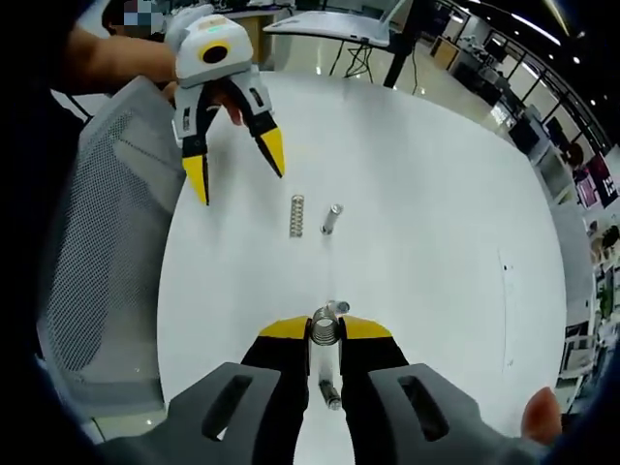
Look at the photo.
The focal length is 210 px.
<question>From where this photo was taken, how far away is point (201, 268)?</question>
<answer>Depth: 214 mm.</answer>
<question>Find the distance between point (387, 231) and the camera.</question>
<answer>It's roughly 266 mm from the lens.</answer>
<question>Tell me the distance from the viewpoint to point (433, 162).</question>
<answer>Approximately 338 mm.</answer>
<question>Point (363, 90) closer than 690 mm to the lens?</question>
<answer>yes</answer>
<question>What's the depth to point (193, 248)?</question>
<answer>Roughly 221 mm from the viewpoint.</answer>
